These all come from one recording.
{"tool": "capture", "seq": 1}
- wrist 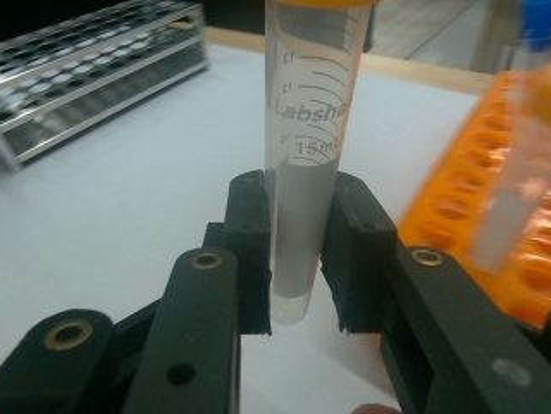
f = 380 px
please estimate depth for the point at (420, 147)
~12.2 inches
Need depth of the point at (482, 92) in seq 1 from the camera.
~16.0 inches
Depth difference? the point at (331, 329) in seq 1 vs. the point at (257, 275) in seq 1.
~4.7 inches
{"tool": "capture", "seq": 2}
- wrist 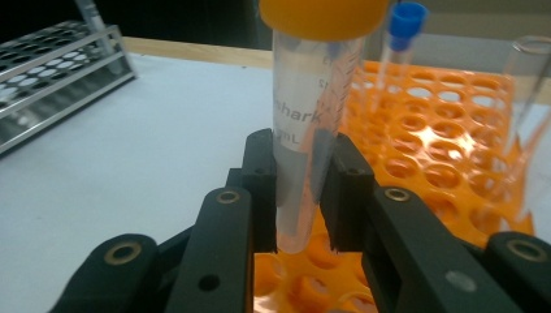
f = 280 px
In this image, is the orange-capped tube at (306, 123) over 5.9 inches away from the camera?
nope
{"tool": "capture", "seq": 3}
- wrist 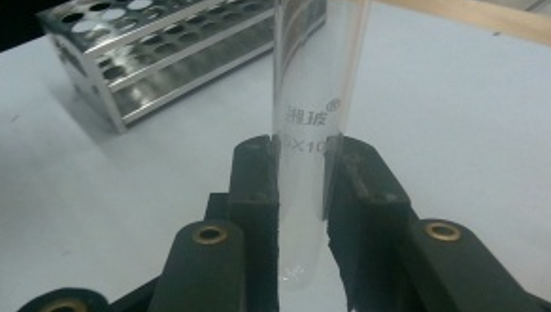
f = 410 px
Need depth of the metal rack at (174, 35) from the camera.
~13.3 inches
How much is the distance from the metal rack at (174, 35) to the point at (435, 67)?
~8.6 inches
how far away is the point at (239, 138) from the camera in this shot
~12.2 inches
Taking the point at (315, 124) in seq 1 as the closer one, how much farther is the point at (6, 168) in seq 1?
~10.1 inches
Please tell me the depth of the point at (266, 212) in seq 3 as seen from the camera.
~3.0 inches
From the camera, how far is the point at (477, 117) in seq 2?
~7.8 inches
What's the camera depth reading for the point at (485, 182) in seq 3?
~10.0 inches
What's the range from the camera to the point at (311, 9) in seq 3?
~2.6 inches
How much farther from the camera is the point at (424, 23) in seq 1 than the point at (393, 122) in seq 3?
88.8 inches
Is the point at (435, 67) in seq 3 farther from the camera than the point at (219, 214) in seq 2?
yep
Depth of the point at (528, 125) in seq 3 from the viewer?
~11.3 inches
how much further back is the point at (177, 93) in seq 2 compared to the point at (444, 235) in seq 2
~11.9 inches
